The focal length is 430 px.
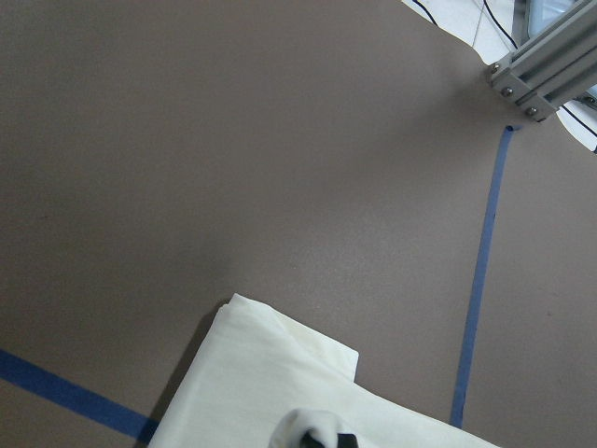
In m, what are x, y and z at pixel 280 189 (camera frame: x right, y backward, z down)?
(-0.012, -0.278, -0.024)

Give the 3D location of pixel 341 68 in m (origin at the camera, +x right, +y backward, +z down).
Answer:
(0.034, -0.341, -0.124)

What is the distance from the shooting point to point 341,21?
361 mm

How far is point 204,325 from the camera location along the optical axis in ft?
0.750

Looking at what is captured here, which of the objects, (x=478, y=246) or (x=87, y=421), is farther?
(x=478, y=246)

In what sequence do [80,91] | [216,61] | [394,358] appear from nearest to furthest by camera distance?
[80,91] → [394,358] → [216,61]

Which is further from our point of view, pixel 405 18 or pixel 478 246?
pixel 405 18

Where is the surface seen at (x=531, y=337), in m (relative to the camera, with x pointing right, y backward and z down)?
(0.175, -0.327, 0.084)

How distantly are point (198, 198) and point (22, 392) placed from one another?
0.125m

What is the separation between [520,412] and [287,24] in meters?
0.327

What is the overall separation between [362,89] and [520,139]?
0.174 m

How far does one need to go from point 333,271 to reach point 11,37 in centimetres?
22.7

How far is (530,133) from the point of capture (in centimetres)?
42.0

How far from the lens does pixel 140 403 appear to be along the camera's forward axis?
8.01 inches

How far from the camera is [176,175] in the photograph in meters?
0.251

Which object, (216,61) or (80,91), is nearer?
(80,91)

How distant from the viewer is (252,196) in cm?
26.8

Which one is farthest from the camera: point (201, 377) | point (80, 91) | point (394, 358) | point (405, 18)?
point (405, 18)

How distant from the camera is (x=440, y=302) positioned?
0.301m

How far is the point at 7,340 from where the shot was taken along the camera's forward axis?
0.190 meters

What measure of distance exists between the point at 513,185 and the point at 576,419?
19.0 cm

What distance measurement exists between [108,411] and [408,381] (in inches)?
6.69

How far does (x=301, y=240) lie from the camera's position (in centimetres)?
27.1
